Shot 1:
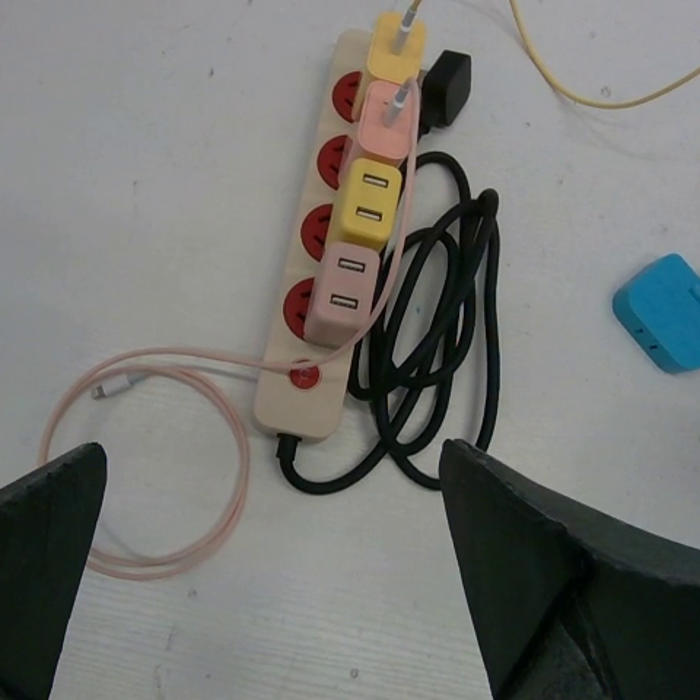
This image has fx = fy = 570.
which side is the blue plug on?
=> right
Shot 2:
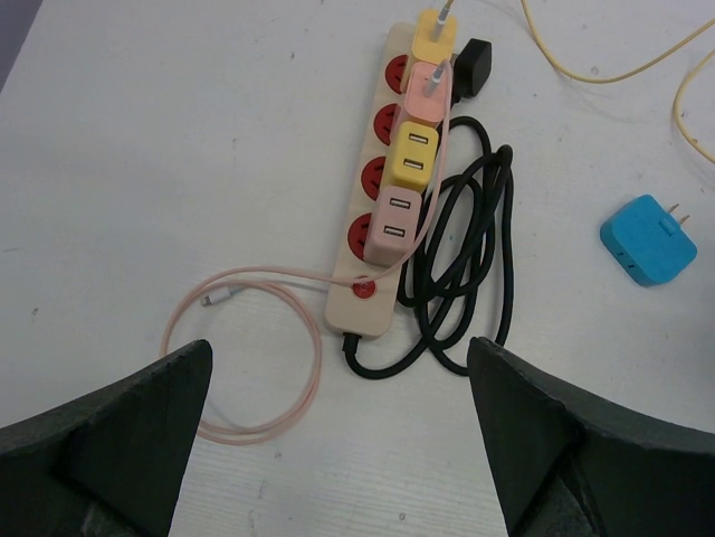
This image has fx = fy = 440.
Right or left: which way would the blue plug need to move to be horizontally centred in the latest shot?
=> left
